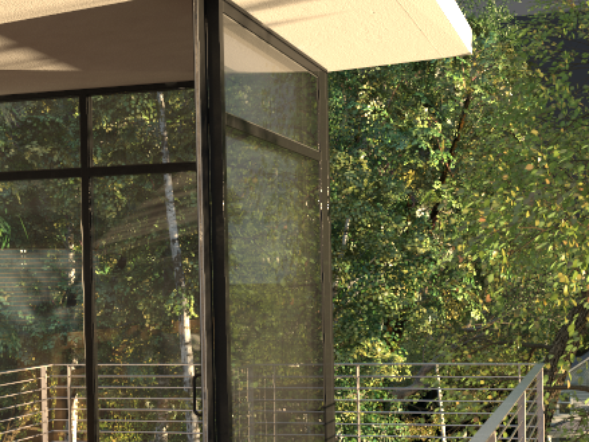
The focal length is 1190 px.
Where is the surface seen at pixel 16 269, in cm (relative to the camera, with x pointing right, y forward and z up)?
(-163, 691, -28)

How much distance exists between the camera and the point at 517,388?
6172 mm

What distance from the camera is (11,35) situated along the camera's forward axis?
4829 millimetres

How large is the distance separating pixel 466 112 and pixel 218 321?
2087 cm

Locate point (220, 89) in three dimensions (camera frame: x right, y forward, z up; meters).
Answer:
(-0.29, 4.71, 0.52)

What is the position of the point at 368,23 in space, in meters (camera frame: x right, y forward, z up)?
(0.35, 5.77, 0.94)

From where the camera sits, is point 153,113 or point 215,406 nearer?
point 215,406

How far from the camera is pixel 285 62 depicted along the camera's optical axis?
18.7 feet

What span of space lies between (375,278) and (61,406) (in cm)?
1347

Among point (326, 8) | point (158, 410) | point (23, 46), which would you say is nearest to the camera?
point (23, 46)

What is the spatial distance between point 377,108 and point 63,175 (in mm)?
17769

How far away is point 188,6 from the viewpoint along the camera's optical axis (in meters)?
4.88

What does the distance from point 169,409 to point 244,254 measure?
77.6 inches

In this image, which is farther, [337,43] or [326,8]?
[337,43]

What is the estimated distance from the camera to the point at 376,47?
249 inches

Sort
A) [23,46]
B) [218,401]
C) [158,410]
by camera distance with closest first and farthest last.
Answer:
[218,401], [23,46], [158,410]

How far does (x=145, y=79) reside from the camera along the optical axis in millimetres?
6433

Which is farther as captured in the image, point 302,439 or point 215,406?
point 302,439

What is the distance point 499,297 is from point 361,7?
10.6 ft

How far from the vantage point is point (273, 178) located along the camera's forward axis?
17.8ft

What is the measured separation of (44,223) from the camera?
687 centimetres

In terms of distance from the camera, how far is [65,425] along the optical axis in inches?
267

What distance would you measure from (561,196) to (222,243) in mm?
3109
